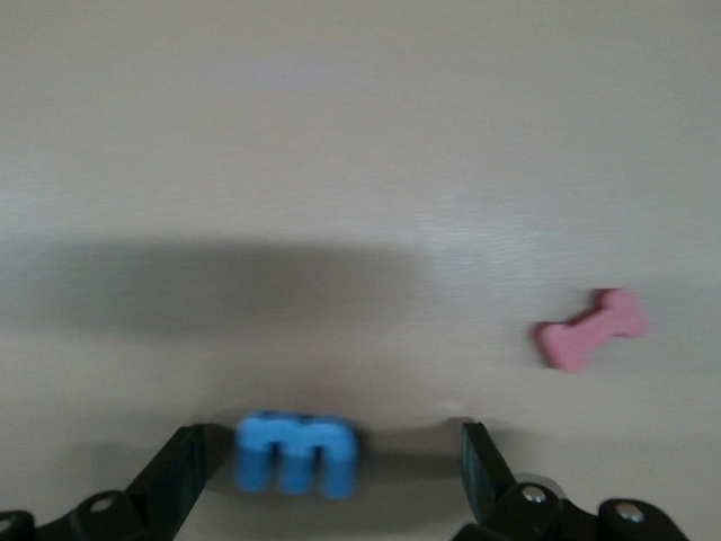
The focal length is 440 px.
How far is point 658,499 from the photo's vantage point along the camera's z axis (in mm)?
151

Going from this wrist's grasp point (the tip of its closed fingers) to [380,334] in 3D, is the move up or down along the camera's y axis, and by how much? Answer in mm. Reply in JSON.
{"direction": "up", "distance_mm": 39}

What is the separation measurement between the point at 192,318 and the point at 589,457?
5.68 inches

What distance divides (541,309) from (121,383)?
0.472ft

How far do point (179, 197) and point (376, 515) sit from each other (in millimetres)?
126

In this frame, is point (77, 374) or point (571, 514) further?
point (77, 374)

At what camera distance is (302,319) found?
0.146 metres

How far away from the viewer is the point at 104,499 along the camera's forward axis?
103mm

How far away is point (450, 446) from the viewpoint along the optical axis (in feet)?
0.487

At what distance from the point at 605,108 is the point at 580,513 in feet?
0.418

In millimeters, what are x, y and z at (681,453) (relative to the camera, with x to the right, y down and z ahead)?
(111, 63, 151)

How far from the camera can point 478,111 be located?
14.8cm

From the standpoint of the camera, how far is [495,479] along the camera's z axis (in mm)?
114

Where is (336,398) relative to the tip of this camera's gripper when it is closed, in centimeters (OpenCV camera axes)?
(0.2, -1.7, -1.7)

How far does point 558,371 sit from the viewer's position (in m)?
0.150

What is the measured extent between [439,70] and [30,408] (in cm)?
17.7

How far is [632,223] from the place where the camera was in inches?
5.92

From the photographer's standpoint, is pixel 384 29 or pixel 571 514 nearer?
pixel 571 514

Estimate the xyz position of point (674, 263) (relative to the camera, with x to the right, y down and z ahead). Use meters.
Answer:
(0.109, -0.003, 0.151)

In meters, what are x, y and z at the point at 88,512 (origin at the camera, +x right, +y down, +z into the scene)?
(-0.063, 0.055, 0.100)

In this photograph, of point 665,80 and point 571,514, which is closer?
point 571,514

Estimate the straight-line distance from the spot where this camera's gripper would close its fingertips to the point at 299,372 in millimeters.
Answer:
33

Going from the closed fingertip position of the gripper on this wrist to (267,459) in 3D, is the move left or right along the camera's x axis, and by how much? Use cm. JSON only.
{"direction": "left", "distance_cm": 2.0}

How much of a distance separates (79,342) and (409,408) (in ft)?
0.369

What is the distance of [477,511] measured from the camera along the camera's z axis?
0.128m
